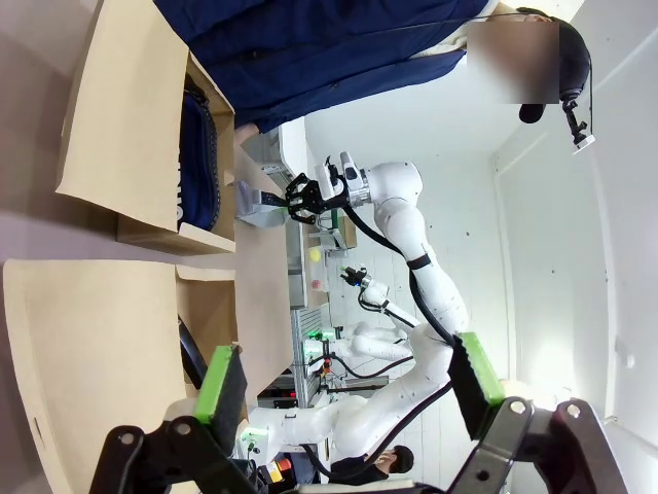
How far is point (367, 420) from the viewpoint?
0.962 metres

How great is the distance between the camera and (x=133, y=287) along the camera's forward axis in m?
0.296

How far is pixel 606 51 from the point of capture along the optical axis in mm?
1467

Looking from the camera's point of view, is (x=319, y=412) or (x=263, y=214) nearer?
(x=263, y=214)

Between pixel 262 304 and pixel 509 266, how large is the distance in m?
3.057

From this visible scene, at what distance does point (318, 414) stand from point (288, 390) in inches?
52.87

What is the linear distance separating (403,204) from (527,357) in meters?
2.782

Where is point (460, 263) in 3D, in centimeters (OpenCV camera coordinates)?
(127.3, 11.2, 346.8)

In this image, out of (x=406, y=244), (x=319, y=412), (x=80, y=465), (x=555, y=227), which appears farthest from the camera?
(x=555, y=227)

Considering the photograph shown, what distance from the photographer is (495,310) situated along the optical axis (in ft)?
11.003

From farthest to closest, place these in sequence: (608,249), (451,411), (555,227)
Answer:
(451,411), (555,227), (608,249)

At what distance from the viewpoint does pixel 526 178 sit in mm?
2824

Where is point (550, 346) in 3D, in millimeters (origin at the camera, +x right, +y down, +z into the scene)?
(1719, 727, 2478)

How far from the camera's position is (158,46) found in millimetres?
322

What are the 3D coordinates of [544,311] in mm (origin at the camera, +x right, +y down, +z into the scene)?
(1726, 471, 2621)

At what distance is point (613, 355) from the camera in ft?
5.494

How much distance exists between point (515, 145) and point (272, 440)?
3.108m

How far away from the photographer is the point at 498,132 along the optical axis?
120.60 inches

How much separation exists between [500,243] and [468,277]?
475mm

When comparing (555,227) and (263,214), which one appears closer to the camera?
(263,214)

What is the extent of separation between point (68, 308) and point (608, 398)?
2481 mm

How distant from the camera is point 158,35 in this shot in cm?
32.0

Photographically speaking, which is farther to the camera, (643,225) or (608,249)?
(608,249)
